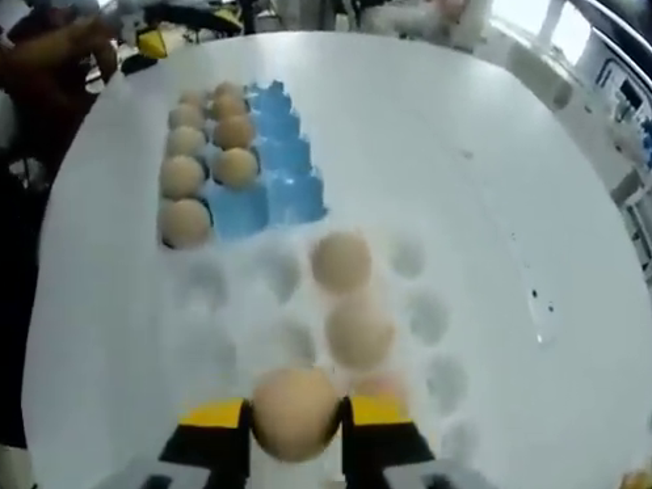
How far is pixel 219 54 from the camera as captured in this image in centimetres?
43.9

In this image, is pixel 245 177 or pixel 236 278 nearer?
pixel 236 278

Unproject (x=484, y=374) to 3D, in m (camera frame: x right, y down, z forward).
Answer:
(0.146, 0.111, 0.198)

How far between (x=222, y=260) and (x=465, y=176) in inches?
11.84

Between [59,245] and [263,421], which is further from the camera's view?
[59,245]

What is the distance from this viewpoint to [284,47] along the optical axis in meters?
0.46

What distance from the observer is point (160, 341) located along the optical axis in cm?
16.8

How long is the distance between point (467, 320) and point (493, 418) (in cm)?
9.9

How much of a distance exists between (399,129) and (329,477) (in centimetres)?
38.2

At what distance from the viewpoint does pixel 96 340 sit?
0.16 meters

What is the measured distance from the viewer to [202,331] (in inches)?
6.68

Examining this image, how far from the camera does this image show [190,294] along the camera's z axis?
180 mm

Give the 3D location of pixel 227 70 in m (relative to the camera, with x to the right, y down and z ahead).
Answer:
(-0.162, -0.315, 0.395)

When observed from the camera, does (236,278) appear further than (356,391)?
Yes

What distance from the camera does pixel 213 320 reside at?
173 mm

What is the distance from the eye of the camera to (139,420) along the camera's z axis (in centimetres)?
14.0

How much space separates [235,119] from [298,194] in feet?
0.33
